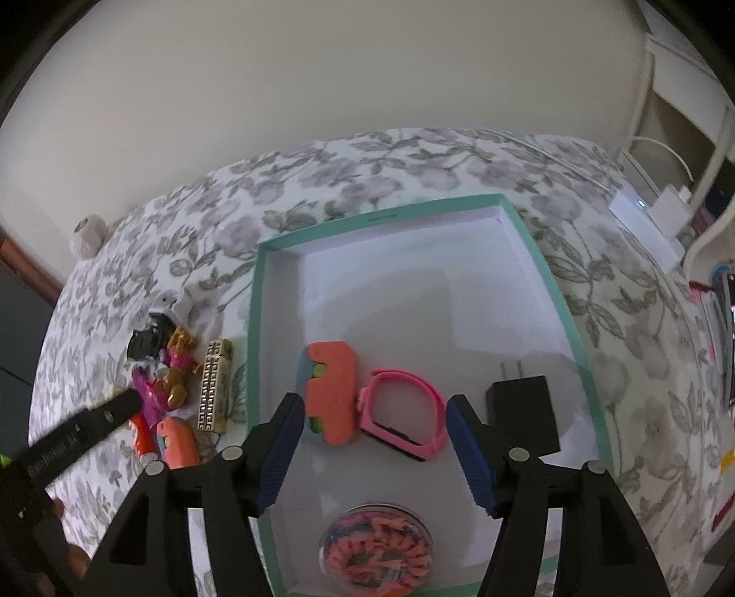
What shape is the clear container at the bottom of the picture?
It's round.
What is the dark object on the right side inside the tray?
A black plug adapter
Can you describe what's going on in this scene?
A gripper with dark fingers is reaching over a white tray with a teal rim, set on a floral-patterned cloth. Inside the tray are a pink wristband, a black plug adapter, an orange and bluish item and a round clear container of pinkish things. More small items, including a few colourful toy-like ones, sit on the cloth to the left.
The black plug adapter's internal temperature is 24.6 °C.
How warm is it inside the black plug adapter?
It's 24.6 °C inside the black plug adapter.
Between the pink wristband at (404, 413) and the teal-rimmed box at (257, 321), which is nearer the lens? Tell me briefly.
The pink wristband is closer to the camera.
